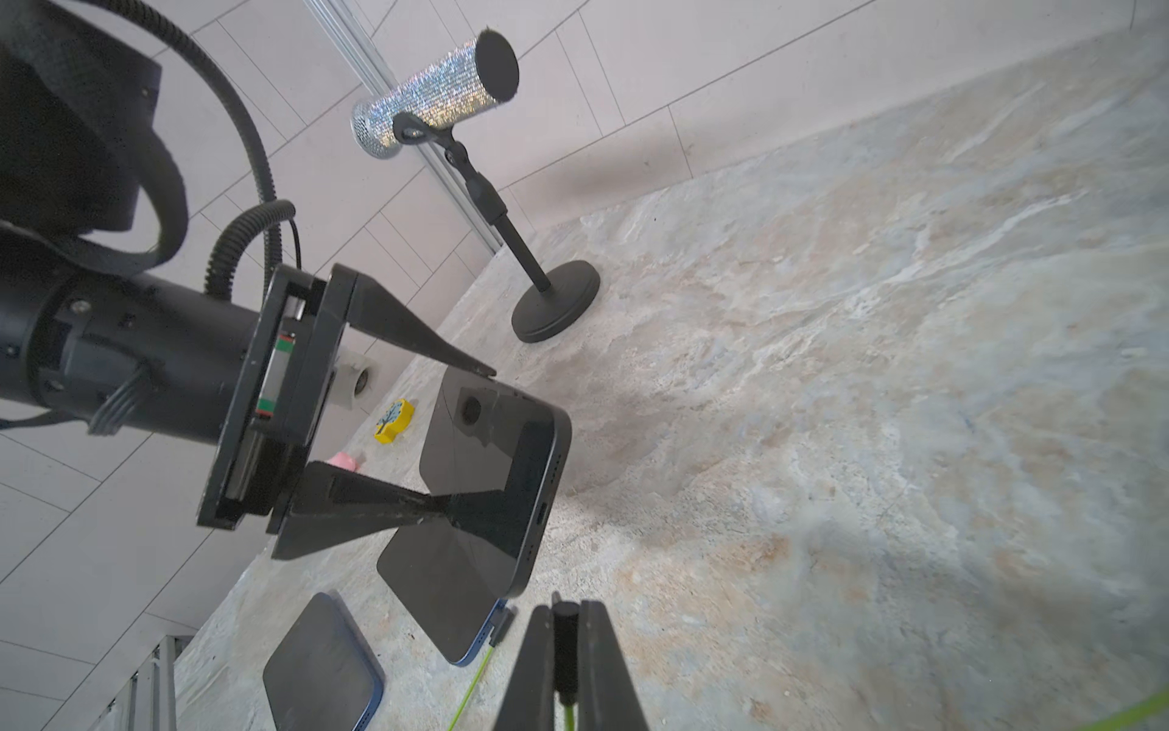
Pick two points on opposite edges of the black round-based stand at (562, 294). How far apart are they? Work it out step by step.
Actual size ~ 11.1 cm
Endpoints: (516, 335), (594, 268)
Apparent size = sqrt((594 - 516)**2 + (335 - 268)**2) = 103 px
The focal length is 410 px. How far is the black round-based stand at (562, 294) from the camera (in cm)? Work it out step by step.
Distance from the camera = focal length * actual size / apparent size = 410 * 11.1 / 103 = 44.2 cm
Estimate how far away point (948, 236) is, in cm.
25.1
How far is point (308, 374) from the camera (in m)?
0.160
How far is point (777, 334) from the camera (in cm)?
27.7
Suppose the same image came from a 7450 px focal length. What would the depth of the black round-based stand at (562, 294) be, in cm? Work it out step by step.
Distance from the camera = focal length * actual size / apparent size = 7450 * 11.1 / 103 = 802.9 cm
